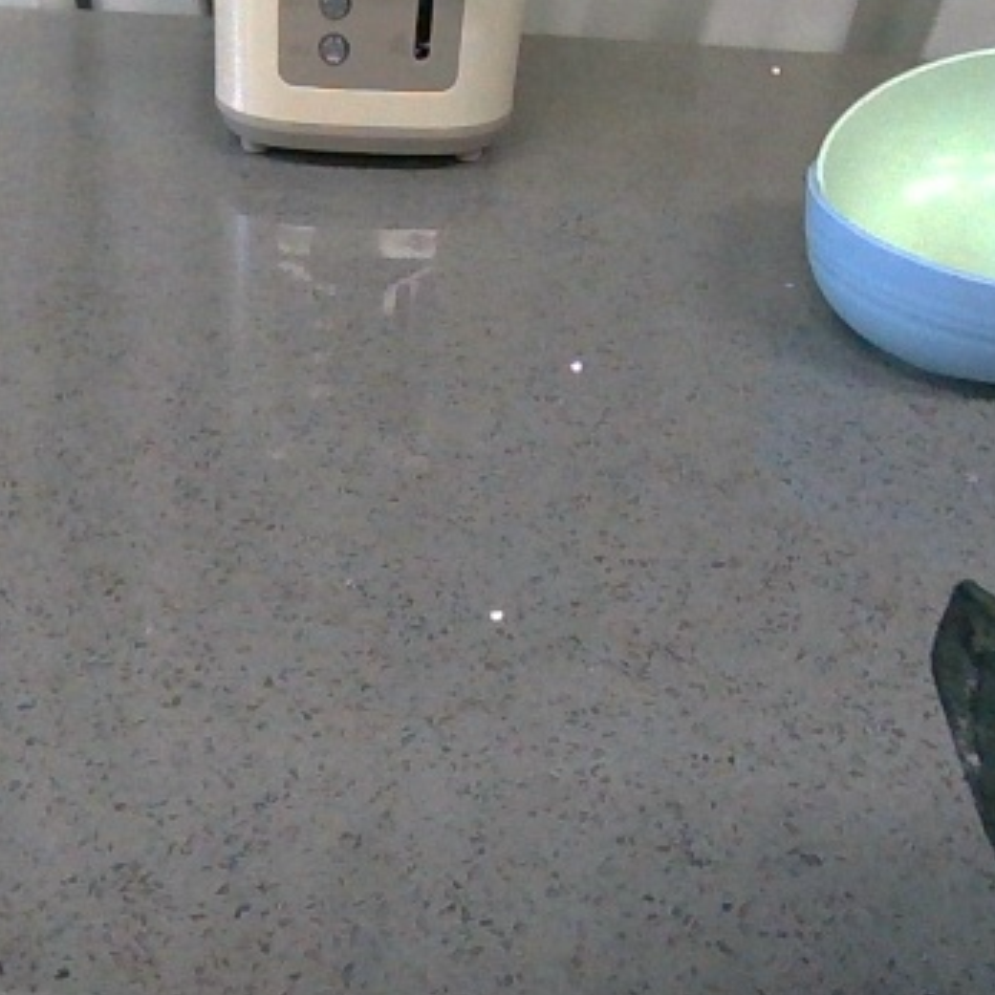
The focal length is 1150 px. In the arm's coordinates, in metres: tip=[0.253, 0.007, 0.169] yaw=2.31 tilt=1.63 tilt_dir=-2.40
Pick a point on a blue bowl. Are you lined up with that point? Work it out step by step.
Blue bowl: pixel (950, 322)
Where the gripper would land, going straight down: below the picture
Offset right in the picture ≈ 0.198 m
Offset up in the picture ≈ 0.269 m
Picture right, in the arm's axes = (cos(yaw), sin(yaw)) = (cos(2.31), sin(2.31)) = (-0.674, 0.739)
Picture up, in the arm's axes = (-sin(yaw), cos(yaw)) = (-0.739, -0.674)
Move = offset right × picture right + offset up × picture up = 0.198 × (-0.674, 0.739) + 0.269 × (-0.739, -0.674) = (-0.332, -0.035) m
New position = tip + move = (0.253, 0.007) + (-0.332, -0.035) = (-0.079, -0.028) m
Distance to move = √((-0.332)² + (-0.035)²) = 0.334 m
Lined up (within 0.02 m)? 0.334 ≥ 0.02, so no
